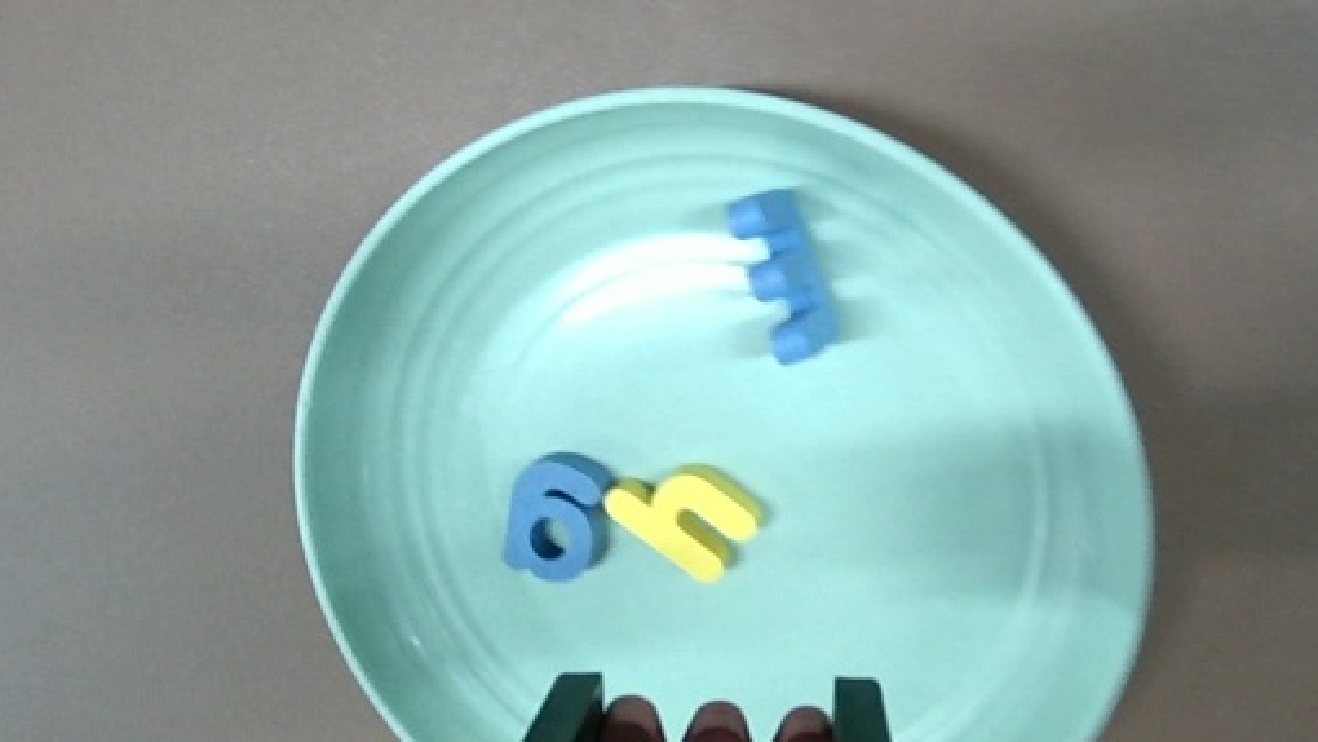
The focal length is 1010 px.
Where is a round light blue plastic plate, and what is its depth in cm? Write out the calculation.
Pixel: (549, 301)
Edge pixels: (301, 405), (1146, 482)
Span in pixels = √((1146 − 301)² + (482 − 405)²) = 849 px
Real span ≈ 19.3 cm
Depth = focal length × real span / span in pixels = 1010 × 19.3 / 849 = 23.0 cm
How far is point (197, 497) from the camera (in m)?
0.28
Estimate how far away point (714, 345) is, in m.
0.24
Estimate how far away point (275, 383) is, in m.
0.27
